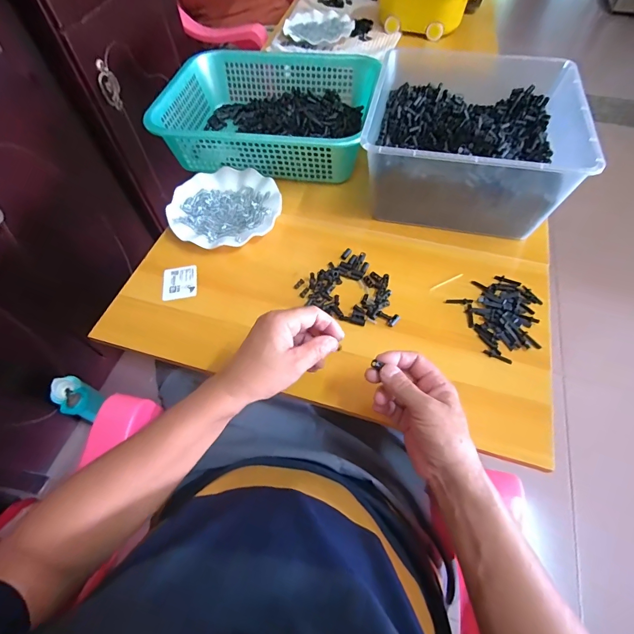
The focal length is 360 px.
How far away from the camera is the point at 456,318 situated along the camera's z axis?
0.493 metres

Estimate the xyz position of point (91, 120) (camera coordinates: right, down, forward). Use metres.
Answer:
(-0.454, -0.396, 0.732)

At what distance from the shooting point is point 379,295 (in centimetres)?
51.6

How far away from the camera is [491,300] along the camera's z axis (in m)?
0.501

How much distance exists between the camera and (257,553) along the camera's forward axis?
28.9cm

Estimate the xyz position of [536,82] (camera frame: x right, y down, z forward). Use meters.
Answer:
(0.365, -0.390, 0.606)

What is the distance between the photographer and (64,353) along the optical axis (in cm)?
86.1

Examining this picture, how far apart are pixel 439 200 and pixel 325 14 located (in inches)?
32.05

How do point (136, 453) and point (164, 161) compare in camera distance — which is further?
point (164, 161)

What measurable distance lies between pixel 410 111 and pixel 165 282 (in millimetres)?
493

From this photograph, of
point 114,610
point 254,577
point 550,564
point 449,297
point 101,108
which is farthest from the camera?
point 550,564

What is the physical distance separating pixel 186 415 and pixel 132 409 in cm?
13.9

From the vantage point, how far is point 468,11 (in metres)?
1.033

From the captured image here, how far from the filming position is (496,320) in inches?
18.99

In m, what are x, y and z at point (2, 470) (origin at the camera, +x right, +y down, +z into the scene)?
(-0.697, 0.340, 0.808)

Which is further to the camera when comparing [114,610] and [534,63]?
[534,63]

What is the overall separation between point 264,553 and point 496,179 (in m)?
0.502

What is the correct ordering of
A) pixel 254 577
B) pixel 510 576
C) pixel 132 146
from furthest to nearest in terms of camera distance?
pixel 132 146
pixel 510 576
pixel 254 577

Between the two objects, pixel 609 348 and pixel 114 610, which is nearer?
pixel 114 610

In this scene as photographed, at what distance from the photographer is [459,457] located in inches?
12.82

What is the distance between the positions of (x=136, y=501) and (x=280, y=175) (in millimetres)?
530

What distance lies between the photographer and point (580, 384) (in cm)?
178.3

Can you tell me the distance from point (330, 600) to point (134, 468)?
0.200m
